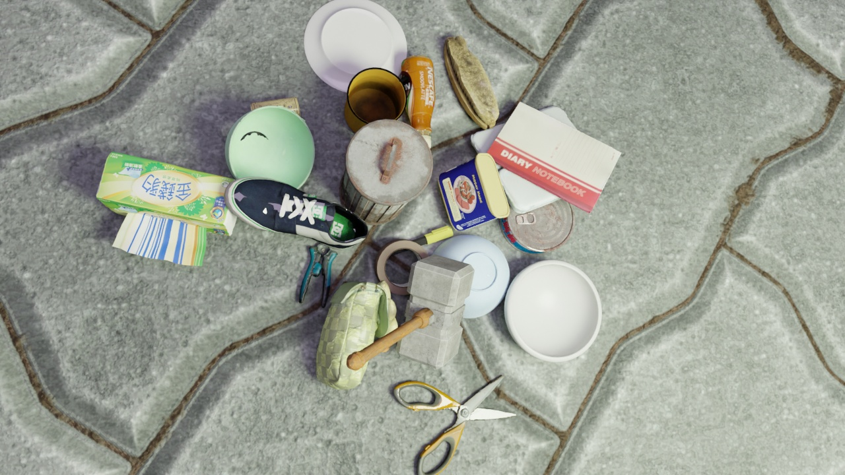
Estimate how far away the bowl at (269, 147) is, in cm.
99.8
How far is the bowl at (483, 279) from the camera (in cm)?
105.1
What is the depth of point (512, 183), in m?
1.087
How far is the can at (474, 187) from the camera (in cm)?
105.8
